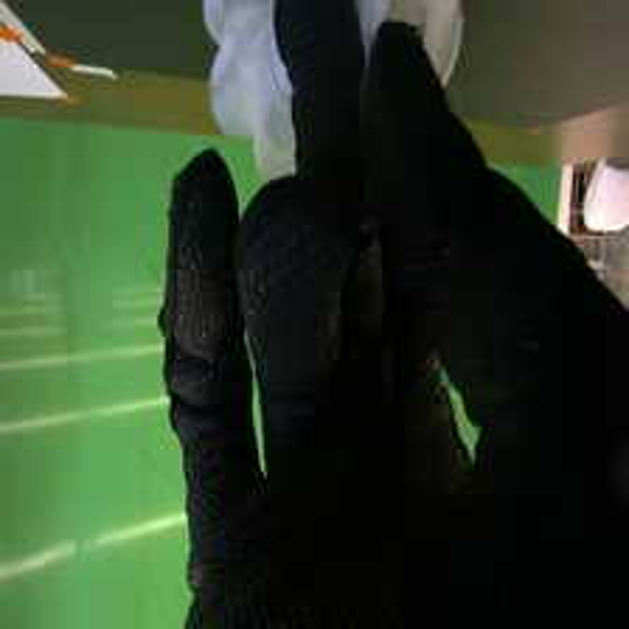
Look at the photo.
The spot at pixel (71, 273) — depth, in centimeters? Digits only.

59.4

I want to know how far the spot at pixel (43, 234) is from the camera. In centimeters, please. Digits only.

57.1

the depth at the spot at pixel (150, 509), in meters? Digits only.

0.685

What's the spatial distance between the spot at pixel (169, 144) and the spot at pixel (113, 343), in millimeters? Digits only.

255

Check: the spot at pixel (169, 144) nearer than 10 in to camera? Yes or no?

no

